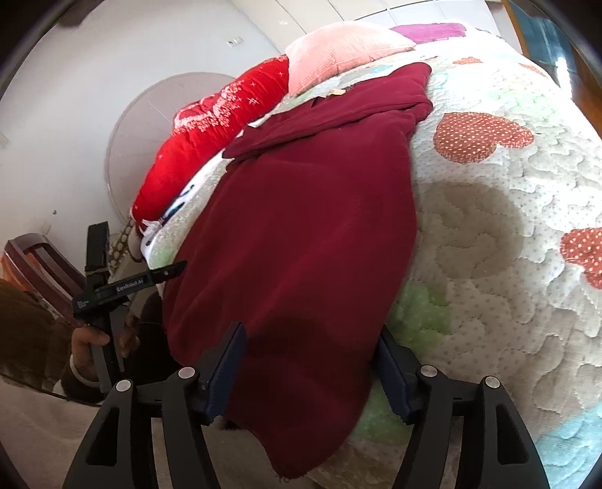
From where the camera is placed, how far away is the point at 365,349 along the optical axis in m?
0.098

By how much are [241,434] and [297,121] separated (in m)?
0.396

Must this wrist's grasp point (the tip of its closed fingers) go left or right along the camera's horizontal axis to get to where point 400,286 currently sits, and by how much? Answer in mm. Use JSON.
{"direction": "right", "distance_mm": 50}

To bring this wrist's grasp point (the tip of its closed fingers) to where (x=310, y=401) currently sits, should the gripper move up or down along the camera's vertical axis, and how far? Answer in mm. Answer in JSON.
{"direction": "down", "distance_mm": 27}

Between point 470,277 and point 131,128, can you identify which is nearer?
point 470,277

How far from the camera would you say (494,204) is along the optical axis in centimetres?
9.6

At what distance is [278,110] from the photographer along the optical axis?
59.1 centimetres

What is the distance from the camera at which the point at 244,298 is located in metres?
0.153

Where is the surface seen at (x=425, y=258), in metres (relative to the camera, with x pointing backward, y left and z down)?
(-0.112, -0.065, -0.005)

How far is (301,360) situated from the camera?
0.356ft

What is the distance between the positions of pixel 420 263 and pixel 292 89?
27.15 inches

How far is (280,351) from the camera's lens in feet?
0.380

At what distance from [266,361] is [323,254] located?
6.7 cm

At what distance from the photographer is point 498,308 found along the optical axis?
0.075 m

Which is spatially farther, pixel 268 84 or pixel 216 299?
pixel 268 84

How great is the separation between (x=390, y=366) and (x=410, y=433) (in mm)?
34

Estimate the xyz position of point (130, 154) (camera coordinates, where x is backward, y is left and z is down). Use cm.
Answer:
(-109.3, 114.6, -74.9)

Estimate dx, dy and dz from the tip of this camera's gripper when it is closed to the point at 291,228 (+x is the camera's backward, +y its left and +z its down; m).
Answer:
(-0.039, 0.009, -0.065)

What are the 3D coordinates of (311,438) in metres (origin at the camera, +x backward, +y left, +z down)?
(-0.089, -0.004, 0.082)

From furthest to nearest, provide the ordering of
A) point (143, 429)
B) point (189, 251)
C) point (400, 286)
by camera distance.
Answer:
1. point (189, 251)
2. point (400, 286)
3. point (143, 429)

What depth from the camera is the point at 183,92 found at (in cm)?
120.2

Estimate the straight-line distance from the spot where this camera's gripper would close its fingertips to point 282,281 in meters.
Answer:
0.032

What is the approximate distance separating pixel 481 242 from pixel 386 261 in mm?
54

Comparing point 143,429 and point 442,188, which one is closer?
point 143,429

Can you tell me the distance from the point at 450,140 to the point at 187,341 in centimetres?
27.3

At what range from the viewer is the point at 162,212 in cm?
66.9

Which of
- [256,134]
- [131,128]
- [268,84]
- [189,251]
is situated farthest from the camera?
[131,128]
